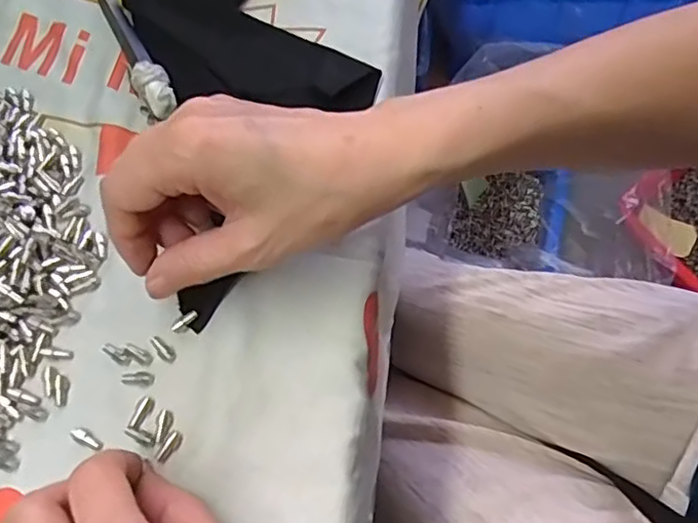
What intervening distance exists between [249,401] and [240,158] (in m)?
0.10

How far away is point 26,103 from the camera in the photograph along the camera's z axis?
32.2cm

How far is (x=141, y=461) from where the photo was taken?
0.25 metres

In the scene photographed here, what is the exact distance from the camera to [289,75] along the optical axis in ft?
1.02

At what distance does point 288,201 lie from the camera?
0.22 meters

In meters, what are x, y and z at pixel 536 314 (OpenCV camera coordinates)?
(0.137, 0.039, 0.451)

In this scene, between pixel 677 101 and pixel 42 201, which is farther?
pixel 42 201

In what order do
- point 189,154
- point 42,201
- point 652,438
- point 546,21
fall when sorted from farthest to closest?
point 546,21
point 652,438
point 42,201
point 189,154

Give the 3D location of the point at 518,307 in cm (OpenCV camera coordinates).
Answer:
(12.6, 3.4, 45.8)

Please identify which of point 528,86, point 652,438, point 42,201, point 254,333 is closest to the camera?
point 528,86

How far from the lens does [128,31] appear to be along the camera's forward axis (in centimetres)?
32.5

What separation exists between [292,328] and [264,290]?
0.068ft

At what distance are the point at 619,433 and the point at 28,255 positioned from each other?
38.1 cm

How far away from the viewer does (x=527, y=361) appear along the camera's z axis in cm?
44.9

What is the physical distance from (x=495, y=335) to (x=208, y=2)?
0.970ft

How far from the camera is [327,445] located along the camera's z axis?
0.25 meters

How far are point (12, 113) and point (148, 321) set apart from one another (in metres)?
0.14

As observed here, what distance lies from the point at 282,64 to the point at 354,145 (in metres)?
0.12

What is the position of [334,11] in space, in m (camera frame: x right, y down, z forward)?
(-0.008, -0.132, 0.328)

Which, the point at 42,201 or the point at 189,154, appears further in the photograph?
the point at 42,201

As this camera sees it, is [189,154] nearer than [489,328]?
Yes

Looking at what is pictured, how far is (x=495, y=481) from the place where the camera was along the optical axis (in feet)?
1.46

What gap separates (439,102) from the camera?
237 mm
